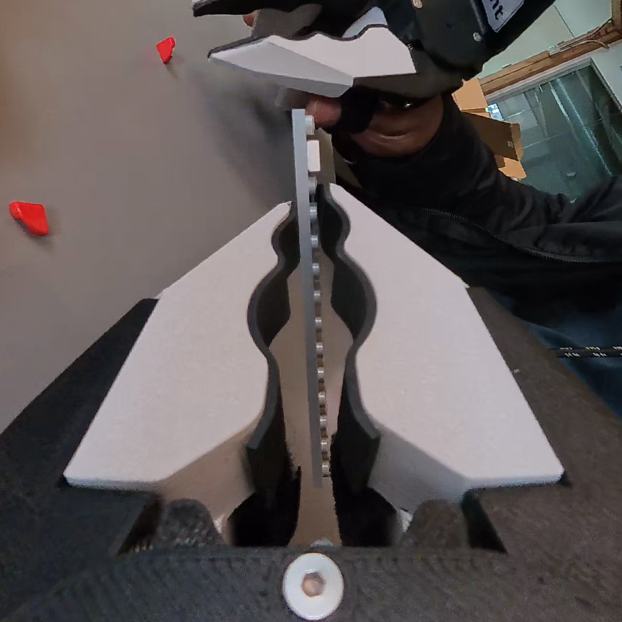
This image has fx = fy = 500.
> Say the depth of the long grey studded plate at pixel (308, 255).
It's about 13.8 cm away.
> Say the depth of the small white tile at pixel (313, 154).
It's about 12.9 cm away.
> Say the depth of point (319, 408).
It's about 15.2 cm away.
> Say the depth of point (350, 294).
It's about 10.4 cm away.
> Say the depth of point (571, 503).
It's about 6.5 cm away.
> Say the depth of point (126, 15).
It's about 18.4 cm away.
